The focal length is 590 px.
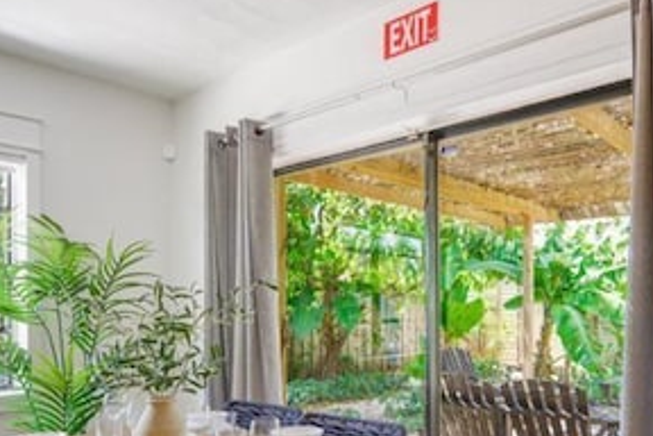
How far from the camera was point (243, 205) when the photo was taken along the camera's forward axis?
3246 millimetres

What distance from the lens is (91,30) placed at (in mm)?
3241

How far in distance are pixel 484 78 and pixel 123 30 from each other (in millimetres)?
1806

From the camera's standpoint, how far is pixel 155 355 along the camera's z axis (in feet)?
6.18

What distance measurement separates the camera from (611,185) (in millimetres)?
2354

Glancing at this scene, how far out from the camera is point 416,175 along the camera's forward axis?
110 inches

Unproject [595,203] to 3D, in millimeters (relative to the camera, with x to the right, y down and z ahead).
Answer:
(1169, -65, 2423)

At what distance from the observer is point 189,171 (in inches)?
155

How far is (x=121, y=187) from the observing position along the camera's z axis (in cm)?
385

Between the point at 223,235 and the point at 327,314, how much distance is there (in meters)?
0.72

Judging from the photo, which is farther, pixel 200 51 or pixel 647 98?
pixel 200 51

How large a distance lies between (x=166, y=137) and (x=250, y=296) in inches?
56.7

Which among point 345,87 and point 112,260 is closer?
point 345,87

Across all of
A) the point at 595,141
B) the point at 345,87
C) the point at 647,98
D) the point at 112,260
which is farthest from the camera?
the point at 112,260

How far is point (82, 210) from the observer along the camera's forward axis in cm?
369

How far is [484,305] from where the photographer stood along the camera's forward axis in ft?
8.63

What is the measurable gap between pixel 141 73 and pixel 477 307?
2332 millimetres

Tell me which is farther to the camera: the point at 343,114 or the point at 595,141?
the point at 343,114

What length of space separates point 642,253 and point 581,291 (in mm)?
850

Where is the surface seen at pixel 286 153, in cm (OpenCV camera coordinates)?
(-17, -31, 326)

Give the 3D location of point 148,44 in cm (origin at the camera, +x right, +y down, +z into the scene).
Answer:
(-84, -82, 335)

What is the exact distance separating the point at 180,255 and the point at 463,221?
1958mm

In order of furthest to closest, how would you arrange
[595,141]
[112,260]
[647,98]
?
[112,260] > [595,141] > [647,98]
